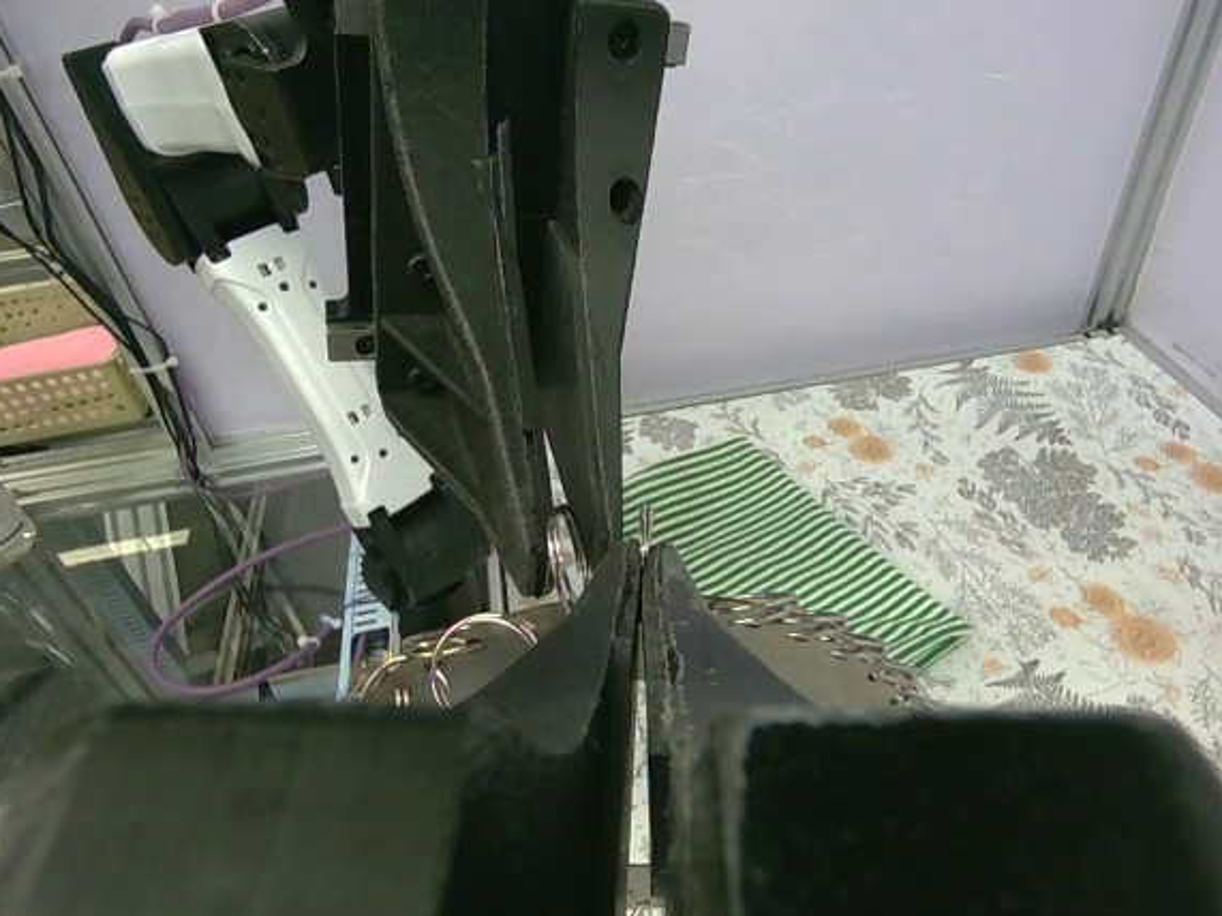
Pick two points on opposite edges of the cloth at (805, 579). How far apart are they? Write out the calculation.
Real size ≈ 27.7 cm
Opposite edges: (660, 463), (918, 669)
Size in the image = √((918 − 660)² + (669 − 463)²) = 330 px
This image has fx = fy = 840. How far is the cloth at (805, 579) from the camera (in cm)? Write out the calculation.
Depth = focal length × real size ÷ size in the image = 840 × 27.7 ÷ 330 = 70.5 cm
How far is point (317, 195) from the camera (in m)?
0.73
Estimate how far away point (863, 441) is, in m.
0.81
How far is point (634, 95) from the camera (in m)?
0.18
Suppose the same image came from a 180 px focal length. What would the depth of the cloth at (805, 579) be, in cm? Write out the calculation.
Depth = focal length × real size ÷ size in the image = 180 × 27.7 ÷ 330 = 15.1 cm
